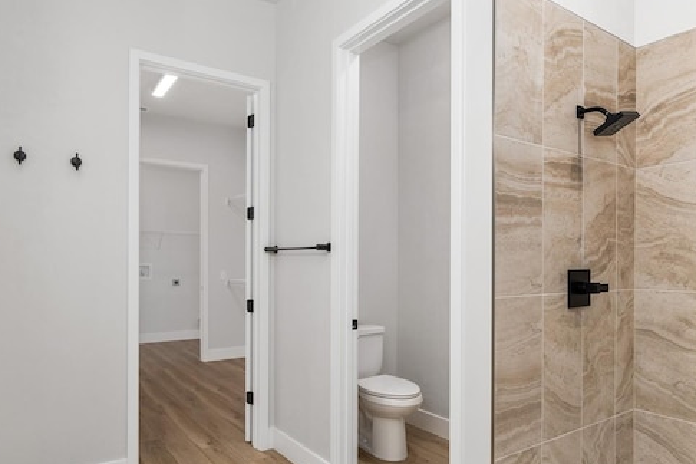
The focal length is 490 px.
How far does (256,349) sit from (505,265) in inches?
70.9

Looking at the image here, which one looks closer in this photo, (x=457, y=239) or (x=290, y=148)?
(x=457, y=239)

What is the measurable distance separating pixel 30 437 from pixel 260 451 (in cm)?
119

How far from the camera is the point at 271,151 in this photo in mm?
2974

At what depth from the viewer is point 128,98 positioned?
2532mm

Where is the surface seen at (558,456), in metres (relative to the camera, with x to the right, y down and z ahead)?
(0.77, 0.82, 1.75)

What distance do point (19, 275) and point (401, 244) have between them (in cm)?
226

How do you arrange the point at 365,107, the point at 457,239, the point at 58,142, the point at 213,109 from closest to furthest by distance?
the point at 457,239 < the point at 58,142 < the point at 365,107 < the point at 213,109

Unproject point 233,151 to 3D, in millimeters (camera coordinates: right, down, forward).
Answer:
(-1354, -939, 5828)

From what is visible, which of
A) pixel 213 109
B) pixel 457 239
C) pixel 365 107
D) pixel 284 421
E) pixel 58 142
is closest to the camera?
pixel 457 239

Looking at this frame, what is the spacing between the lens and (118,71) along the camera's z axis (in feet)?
8.28

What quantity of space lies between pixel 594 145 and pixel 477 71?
63 cm

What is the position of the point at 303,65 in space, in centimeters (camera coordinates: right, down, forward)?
(-25, -92, 277)

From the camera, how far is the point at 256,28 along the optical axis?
118 inches

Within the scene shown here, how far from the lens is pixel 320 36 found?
103 inches

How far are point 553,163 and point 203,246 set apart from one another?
14.8ft

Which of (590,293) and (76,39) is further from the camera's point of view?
(76,39)

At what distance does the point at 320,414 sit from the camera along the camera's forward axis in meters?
2.48

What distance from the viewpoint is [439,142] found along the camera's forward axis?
10.6 feet

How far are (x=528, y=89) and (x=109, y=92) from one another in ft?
6.51

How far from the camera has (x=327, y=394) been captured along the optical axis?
242 centimetres

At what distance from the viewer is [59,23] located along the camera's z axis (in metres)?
2.38

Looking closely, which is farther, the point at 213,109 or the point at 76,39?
the point at 213,109
